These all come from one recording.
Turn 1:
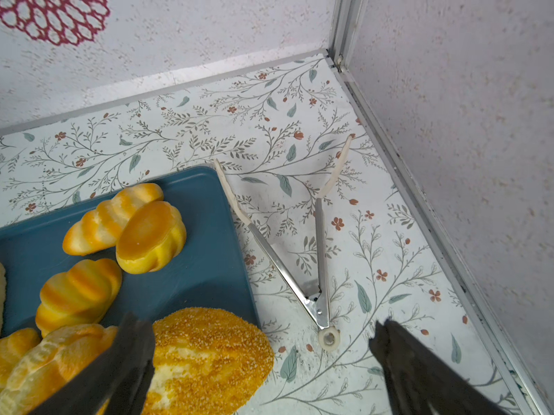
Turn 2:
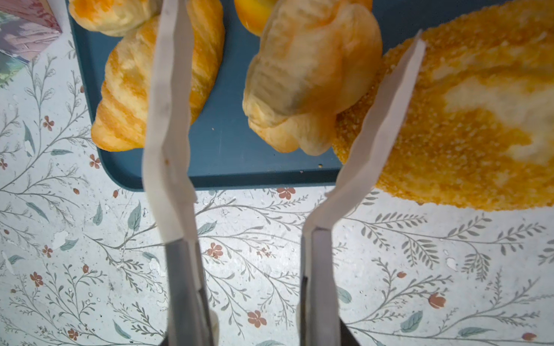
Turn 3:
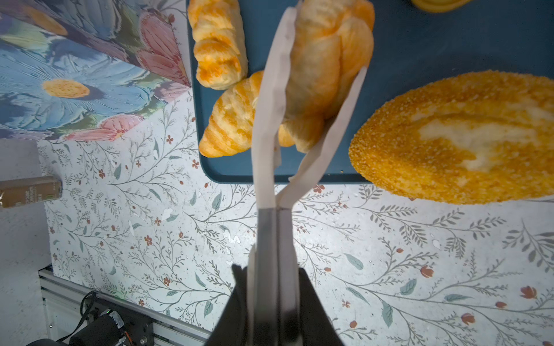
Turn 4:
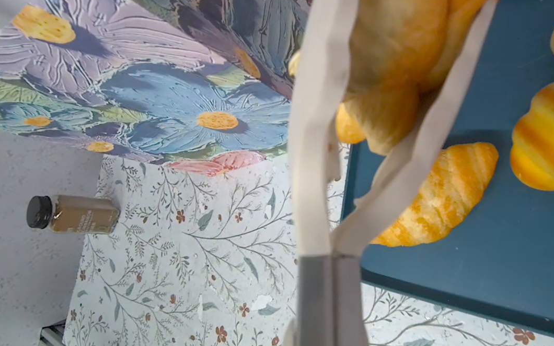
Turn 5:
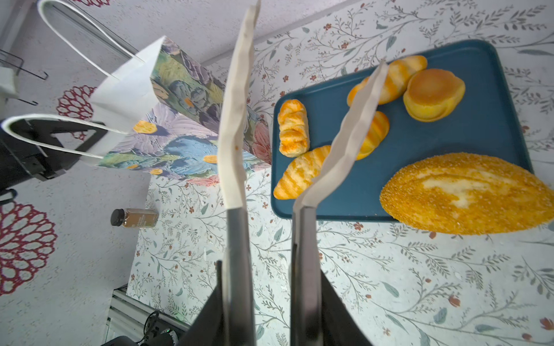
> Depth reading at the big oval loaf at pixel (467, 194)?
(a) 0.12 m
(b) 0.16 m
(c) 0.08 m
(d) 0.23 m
d
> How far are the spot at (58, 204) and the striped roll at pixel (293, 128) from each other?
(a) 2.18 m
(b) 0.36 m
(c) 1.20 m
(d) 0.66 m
d
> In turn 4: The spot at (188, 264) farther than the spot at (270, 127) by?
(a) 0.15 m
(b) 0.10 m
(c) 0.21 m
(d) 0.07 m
a
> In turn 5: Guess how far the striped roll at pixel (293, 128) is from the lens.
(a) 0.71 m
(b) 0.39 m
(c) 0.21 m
b
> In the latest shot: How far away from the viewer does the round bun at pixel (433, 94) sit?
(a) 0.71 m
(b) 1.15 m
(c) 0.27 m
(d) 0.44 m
c
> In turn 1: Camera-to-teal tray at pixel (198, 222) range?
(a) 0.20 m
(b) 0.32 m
b
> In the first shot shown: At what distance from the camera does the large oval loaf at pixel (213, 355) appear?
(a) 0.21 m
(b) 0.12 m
a
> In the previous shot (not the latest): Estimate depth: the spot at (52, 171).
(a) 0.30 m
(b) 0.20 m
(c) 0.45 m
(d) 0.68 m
d
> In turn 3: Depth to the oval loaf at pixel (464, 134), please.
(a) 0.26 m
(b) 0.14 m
b
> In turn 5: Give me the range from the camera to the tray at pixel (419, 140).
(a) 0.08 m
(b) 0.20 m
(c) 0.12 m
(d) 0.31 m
d
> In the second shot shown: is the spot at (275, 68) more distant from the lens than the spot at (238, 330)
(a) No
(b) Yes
a
